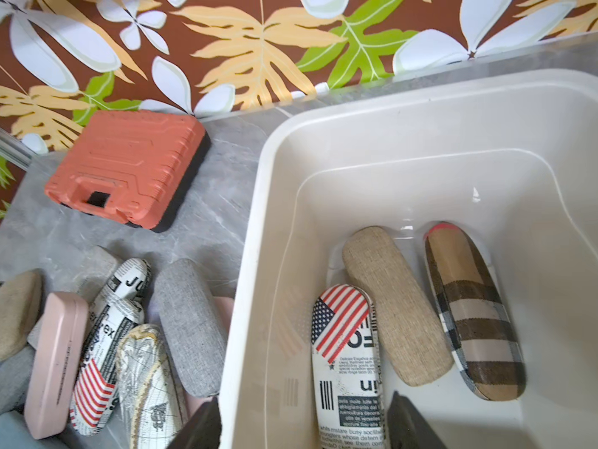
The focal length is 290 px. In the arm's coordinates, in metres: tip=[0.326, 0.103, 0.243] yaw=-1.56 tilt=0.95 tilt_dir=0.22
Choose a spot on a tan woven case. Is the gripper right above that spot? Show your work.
Tan woven case: pixel (393, 305)
Going straight down, the gripper lands at: (355, 411)
Offset right in the picture ~ 0.045 m
Offset up in the picture ~ 0.089 m
Picture right, in the arm's axes = (cos(yaw), sin(yaw)) = (cos(-1.56), sin(-1.56)) = (0.011, -1.000)
Picture up, in the arm's axes = (-sin(yaw), cos(yaw)) = (1.000, 0.011)
Move = offset right * picture right + offset up * picture up = 0.045 * (0.011, -1.000) + 0.089 * (1.000, 0.011) = (0.089, -0.044) m
Goal = tip + move = (0.326, 0.103) + (0.089, -0.044) = (0.415, 0.059) m
Length of the move = sqrt(0.089**2 + (-0.044)**2) = 0.099 m
Lined up (within 0.02 m)? 0.099 >= 0.02, so no
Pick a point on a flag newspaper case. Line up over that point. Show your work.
Flag newspaper case: pixel (348, 375)
Going straight down, the gripper lands at: (355, 411)
Offset right in the picture ~ -0.003 m
Offset up in the picture ~ 0.028 m
Picture right, in the arm's axes = (cos(yaw), sin(yaw)) = (cos(-1.56), sin(-1.56)) = (0.011, -1.000)
Picture up, in the arm's axes = (-sin(yaw), cos(yaw)) = (1.000, 0.011)
Move = offset right * picture right + offset up * picture up = -0.003 * (0.011, -1.000) + 0.028 * (1.000, 0.011) = (0.028, 0.003) m
Goal = tip + move = (0.326, 0.103) + (0.028, 0.003) = (0.354, 0.106) m
Length of the move = sqrt(0.028**2 + 0.003**2) = 0.028 m
Lined up before moving (within 0.02 m)? 0.028 >= 0.02, so no
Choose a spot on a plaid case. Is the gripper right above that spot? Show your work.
Plaid case: pixel (472, 309)
Going straight down, the gripper lands at: (355, 411)
Offset right in the picture ~ 0.109 m
Offset up in the picture ~ 0.075 m
Picture right, in the arm's axes = (cos(yaw), sin(yaw)) = (cos(-1.56), sin(-1.56)) = (0.011, -1.000)
Picture up, in the arm's axes = (-sin(yaw), cos(yaw)) = (1.000, 0.011)
Move = offset right * picture right + offset up * picture up = 0.109 * (0.011, -1.000) + 0.075 * (1.000, 0.011) = (0.076, -0.108) m
Goal = tip + move = (0.326, 0.103) + (0.076, -0.108) = (0.402, -0.005) m
Length of the move = sqrt(0.076**2 + (-0.108)**2) = 0.132 m
Lined up (within 0.02 m)? 0.132 >= 0.02, so no
